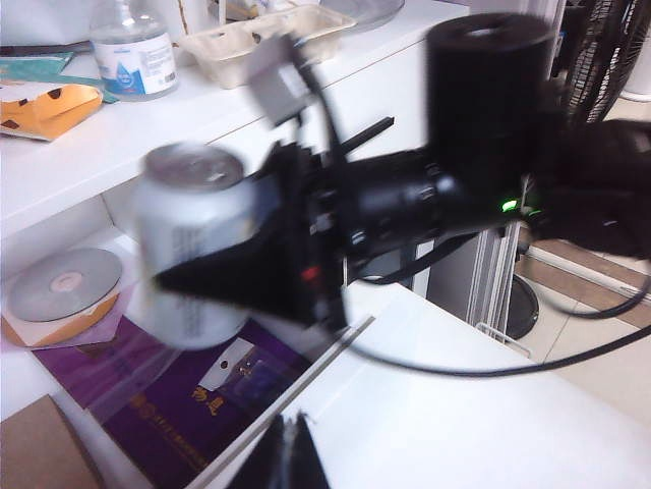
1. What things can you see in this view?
Robot arm, can, disc, bottle, egg-carton-like tray, orange packet, purple item, fan
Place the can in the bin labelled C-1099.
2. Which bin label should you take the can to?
C-1099
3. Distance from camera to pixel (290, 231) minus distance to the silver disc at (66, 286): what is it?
-29.4 cm.
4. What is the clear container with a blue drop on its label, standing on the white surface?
A plastic bottle
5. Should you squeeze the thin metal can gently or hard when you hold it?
Gently
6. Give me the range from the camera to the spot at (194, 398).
38.3 cm.
